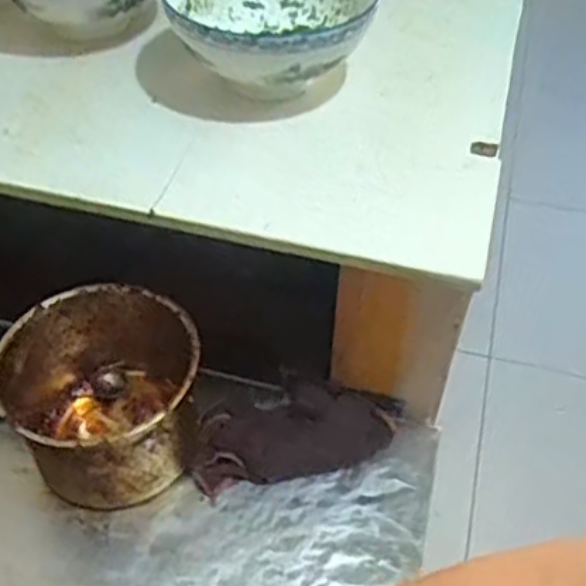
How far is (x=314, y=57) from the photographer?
664 mm

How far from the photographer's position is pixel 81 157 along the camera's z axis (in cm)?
69.6

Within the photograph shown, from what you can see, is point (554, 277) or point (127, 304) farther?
point (554, 277)

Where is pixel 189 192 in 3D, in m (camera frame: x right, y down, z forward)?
(-0.086, -0.084, 0.667)

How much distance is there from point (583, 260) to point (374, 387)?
1.391 m

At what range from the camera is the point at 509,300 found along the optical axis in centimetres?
203.6

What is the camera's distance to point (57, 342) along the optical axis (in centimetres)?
72.7

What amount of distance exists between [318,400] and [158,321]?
0.167 metres

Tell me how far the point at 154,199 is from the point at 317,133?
0.155 m

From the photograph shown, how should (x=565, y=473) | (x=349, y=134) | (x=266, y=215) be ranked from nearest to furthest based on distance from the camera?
(x=266, y=215), (x=349, y=134), (x=565, y=473)

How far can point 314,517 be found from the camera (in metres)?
0.710

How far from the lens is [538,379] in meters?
1.800

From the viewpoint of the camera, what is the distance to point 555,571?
0.334 m

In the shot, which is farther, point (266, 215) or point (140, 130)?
point (140, 130)

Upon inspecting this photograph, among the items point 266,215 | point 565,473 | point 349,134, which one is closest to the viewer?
point 266,215

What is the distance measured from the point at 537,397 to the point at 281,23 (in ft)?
4.193

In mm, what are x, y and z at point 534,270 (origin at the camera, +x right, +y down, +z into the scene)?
(601, -57, 2022)

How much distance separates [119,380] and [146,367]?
0.030 m

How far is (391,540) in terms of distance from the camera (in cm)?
69.8

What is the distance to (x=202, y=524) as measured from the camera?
2.311ft

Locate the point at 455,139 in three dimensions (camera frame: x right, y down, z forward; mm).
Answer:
(145, -137, 718)

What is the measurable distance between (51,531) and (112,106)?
38.3 centimetres

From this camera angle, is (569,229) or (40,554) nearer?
(40,554)
